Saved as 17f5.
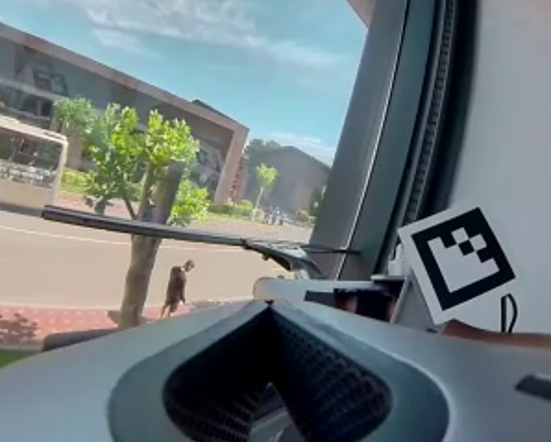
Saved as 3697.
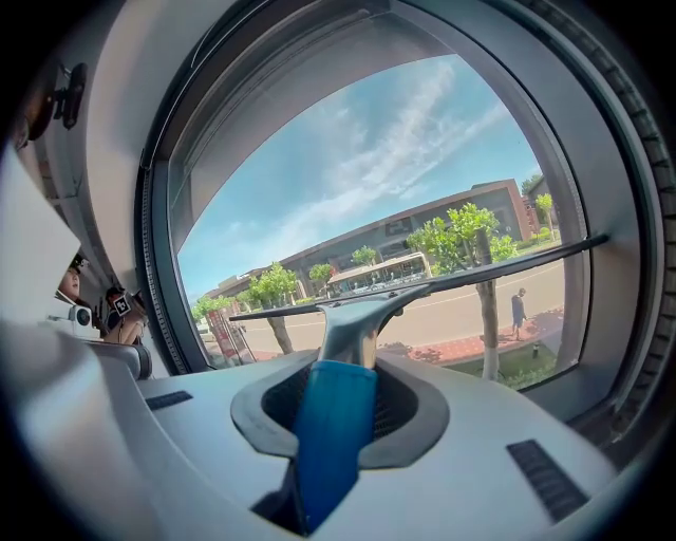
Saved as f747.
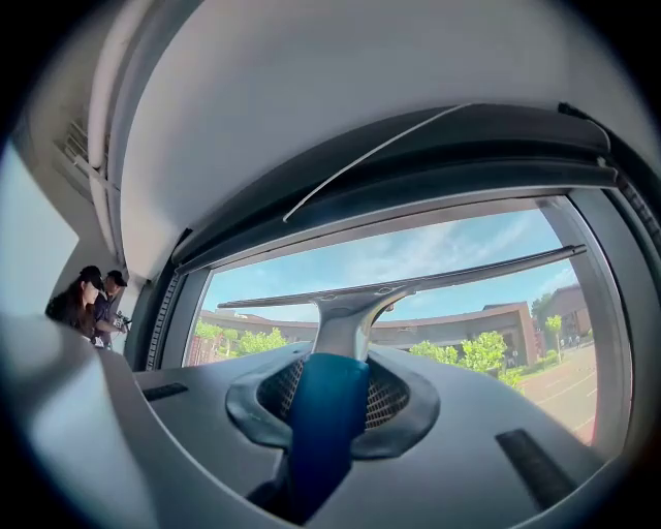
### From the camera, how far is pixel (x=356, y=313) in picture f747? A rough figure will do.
I'd estimate 0.10 meters.

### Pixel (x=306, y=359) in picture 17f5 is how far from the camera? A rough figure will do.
Close to 0.09 meters.

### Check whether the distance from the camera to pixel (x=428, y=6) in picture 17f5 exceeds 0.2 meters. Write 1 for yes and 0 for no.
1

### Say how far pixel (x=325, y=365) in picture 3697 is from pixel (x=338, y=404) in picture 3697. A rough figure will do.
I get 0.02 meters.

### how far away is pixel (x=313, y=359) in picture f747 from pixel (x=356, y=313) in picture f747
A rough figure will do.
Just about 0.04 meters.

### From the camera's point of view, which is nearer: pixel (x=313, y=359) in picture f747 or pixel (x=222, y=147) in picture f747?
Pixel (x=313, y=359) in picture f747 is closer to the camera.

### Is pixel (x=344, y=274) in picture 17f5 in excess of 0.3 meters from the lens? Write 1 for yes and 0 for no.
1

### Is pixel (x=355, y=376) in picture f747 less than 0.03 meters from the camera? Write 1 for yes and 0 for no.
0

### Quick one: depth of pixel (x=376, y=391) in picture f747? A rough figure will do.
Approximately 0.07 meters.

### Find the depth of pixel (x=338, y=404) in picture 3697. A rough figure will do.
Approximately 0.07 meters.

